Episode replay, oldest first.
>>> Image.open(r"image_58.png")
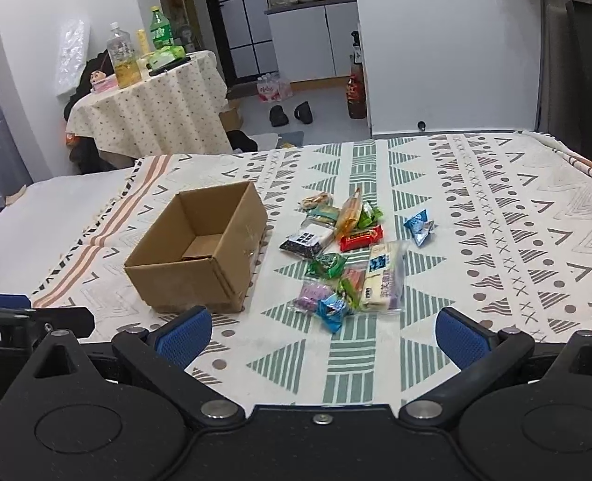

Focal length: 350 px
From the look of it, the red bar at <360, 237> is 54 centimetres from the camera.
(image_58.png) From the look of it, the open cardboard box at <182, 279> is 44 centimetres from the camera.
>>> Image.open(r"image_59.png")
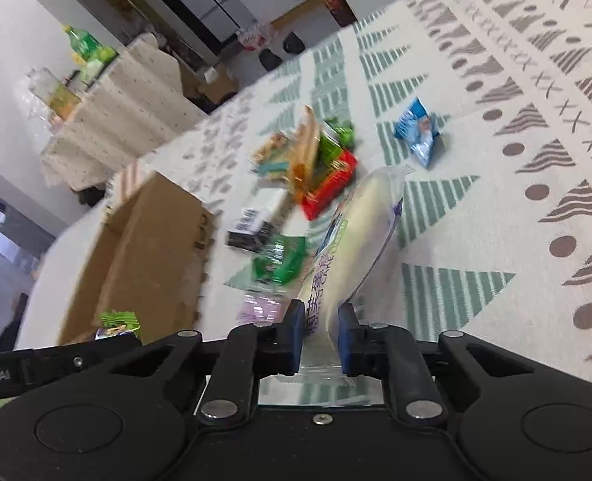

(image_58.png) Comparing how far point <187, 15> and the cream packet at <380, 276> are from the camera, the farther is point <187, 15>.
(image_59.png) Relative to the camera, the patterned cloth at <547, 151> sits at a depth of 20 centimetres.
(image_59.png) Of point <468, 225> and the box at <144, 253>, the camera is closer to point <468, 225>.
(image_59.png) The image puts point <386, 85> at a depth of 36 centimetres.
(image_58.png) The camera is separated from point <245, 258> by 49 centimetres.
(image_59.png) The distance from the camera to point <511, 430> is 4 centimetres.
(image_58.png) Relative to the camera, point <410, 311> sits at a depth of 42 centimetres.
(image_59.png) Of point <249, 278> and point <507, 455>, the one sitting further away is point <249, 278>.
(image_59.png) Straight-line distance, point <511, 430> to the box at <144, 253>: 33 centimetres.
